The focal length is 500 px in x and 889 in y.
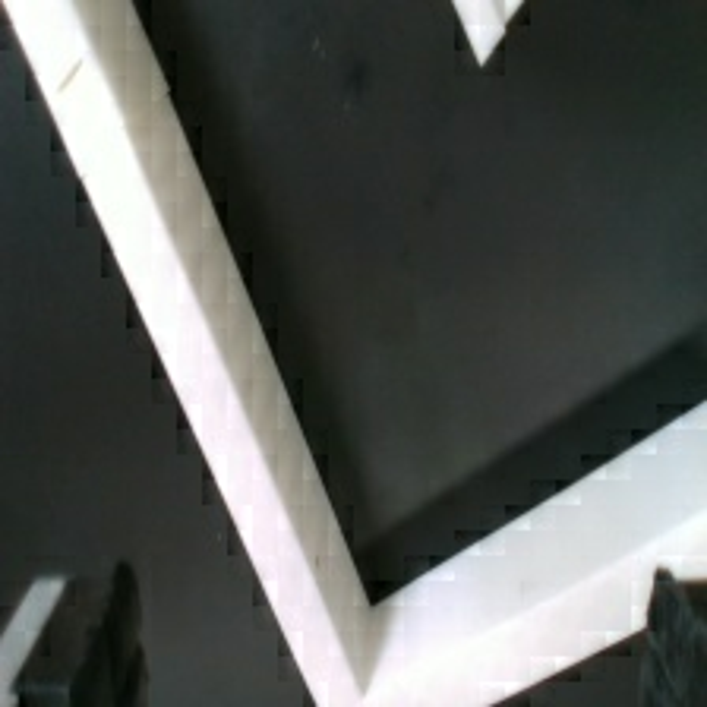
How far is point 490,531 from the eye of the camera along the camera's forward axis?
0.680ft

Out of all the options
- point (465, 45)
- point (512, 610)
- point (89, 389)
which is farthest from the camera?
point (89, 389)

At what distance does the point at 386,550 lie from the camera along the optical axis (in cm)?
21.6

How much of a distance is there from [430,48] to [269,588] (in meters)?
0.125

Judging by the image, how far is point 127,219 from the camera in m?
0.160

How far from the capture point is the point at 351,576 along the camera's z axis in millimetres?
213

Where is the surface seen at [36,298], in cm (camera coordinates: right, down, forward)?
(-13.2, -1.2, 20.5)

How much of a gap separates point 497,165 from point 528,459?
68 millimetres

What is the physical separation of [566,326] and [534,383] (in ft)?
0.054

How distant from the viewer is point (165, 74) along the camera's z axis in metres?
0.176

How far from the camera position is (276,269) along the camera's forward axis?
7.45 inches

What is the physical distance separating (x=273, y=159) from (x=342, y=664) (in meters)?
0.113

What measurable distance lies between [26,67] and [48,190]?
0.085 feet

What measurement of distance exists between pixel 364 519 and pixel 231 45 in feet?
0.385

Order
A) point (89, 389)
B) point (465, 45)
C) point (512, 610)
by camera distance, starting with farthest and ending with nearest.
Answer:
point (89, 389)
point (512, 610)
point (465, 45)

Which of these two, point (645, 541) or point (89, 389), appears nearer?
point (645, 541)

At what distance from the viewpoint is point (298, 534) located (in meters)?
0.185

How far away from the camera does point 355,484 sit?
209mm

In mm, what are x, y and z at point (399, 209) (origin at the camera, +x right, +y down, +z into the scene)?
(15, -28, 178)

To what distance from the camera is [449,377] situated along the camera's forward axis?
0.192m

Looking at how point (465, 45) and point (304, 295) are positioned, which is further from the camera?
point (304, 295)

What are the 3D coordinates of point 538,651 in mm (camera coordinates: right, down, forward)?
(67, 63, 186)

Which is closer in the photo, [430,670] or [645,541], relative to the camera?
[645,541]
